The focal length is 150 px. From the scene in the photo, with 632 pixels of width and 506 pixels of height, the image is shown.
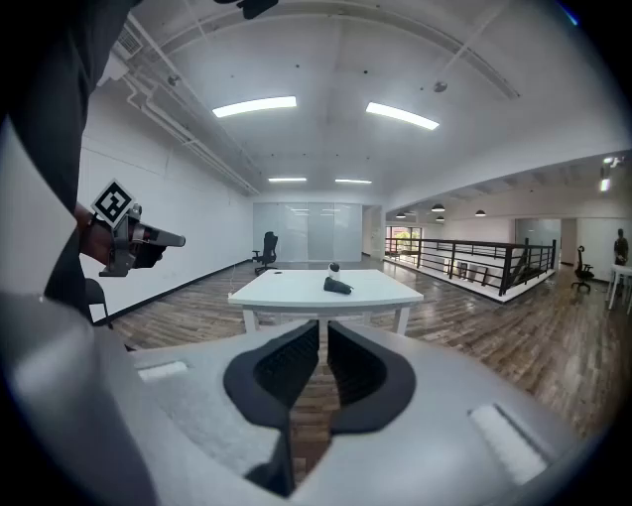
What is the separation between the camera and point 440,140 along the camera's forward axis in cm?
203.8

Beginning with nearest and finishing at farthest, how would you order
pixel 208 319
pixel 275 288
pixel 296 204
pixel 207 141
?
1. pixel 275 288
2. pixel 208 319
3. pixel 207 141
4. pixel 296 204

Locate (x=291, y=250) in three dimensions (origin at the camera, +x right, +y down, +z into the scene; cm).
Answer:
(-87.4, -8.7, 521.5)

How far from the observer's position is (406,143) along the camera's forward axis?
2.879m

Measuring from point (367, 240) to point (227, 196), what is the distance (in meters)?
5.223

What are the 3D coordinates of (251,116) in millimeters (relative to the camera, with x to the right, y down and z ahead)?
(-1375, -2841, 2320)

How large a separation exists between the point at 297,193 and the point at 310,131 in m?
2.311

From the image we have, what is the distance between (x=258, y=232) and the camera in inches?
202.34

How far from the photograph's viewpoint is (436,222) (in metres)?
4.440

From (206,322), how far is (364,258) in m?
5.506

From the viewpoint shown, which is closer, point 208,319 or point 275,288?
point 275,288

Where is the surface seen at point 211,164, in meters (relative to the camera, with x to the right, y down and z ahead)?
(-2.206, -1.850, 2.500)

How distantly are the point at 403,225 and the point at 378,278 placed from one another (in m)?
4.899

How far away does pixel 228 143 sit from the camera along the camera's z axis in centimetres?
281.1

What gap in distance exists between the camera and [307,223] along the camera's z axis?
5.161 metres

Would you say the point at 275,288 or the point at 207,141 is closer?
the point at 275,288

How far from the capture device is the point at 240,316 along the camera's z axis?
1.712 m

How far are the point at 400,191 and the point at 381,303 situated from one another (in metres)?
4.759

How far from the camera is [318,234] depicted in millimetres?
5201

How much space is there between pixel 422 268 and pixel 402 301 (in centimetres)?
404.4

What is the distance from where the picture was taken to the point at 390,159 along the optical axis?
3.770 m

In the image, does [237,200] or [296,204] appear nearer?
[237,200]

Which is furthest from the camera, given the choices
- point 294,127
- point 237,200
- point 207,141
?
point 237,200
